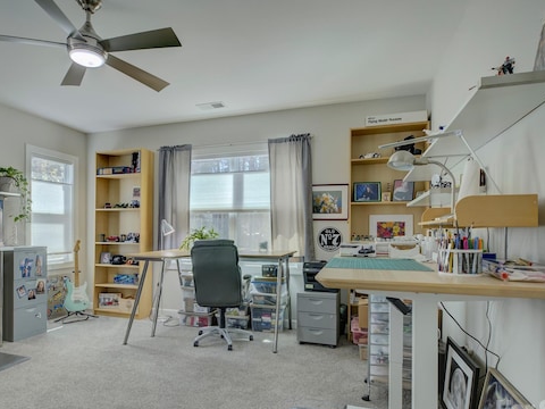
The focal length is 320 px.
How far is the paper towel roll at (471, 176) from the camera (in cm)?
176.3
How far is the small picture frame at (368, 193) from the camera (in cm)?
354.0
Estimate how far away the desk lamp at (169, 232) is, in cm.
400.6
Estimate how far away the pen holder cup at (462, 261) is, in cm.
117.4
